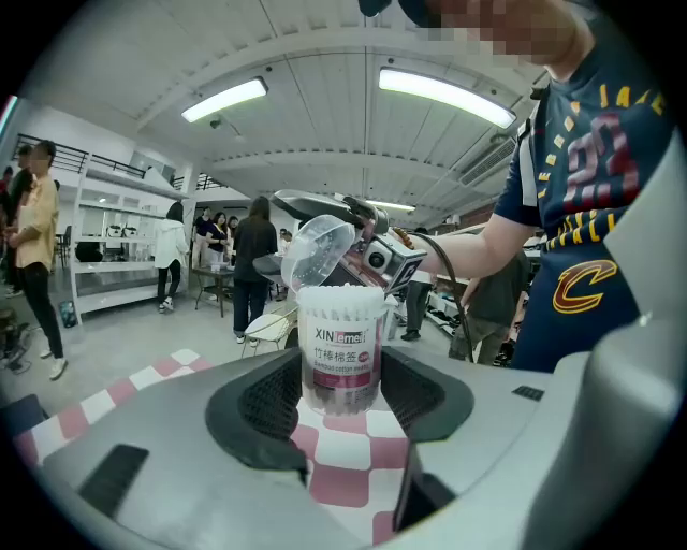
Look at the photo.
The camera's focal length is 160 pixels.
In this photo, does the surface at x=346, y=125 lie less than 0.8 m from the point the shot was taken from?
No.

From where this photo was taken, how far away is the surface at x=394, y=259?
0.18 m.

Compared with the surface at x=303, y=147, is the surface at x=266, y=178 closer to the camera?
No.

